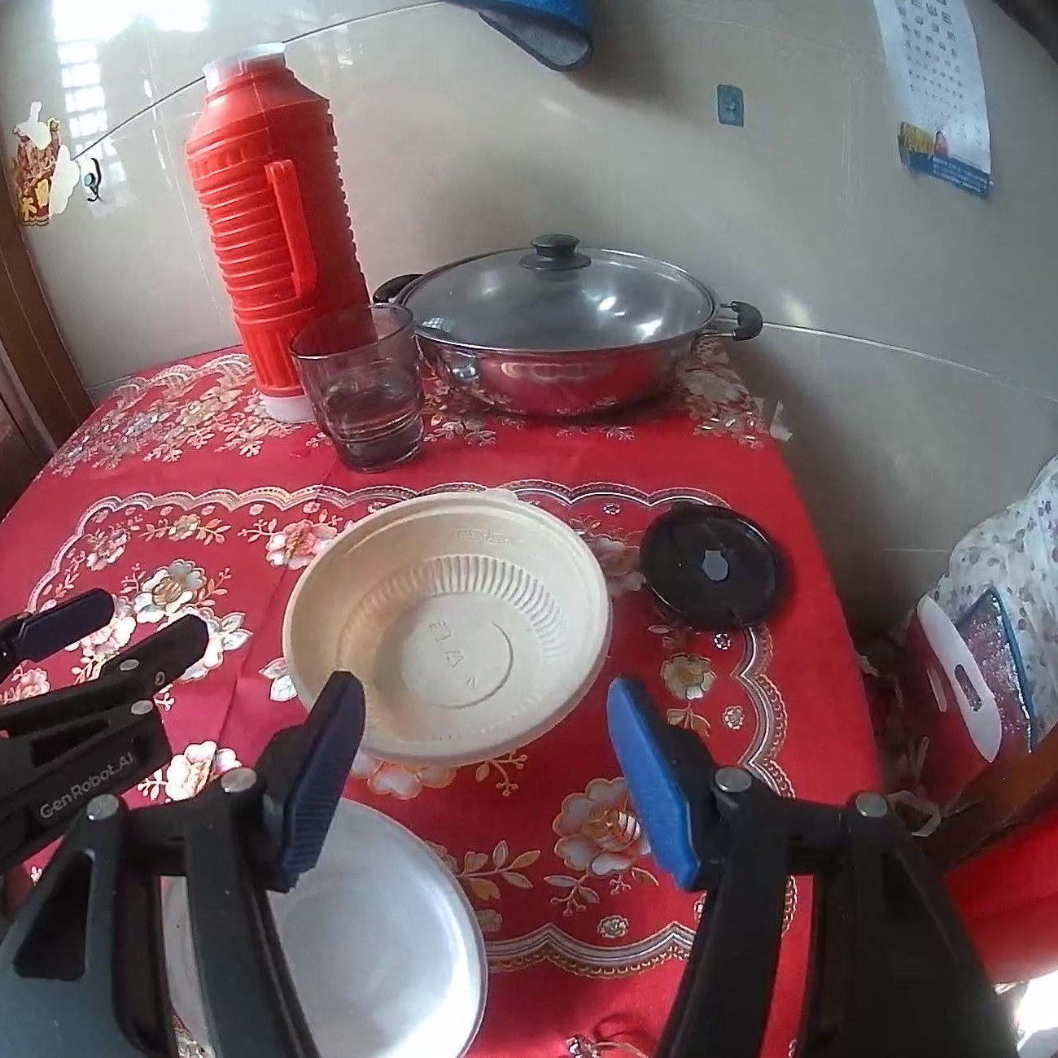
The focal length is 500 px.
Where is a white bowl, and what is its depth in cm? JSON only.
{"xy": [465, 608], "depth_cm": 26.4}
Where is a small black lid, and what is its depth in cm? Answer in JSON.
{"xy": [710, 567], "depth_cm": 25.4}
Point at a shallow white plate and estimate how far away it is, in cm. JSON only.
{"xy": [379, 934], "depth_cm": 15.6}
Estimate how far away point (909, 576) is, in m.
0.748
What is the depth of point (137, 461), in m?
0.423
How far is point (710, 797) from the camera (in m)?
0.074
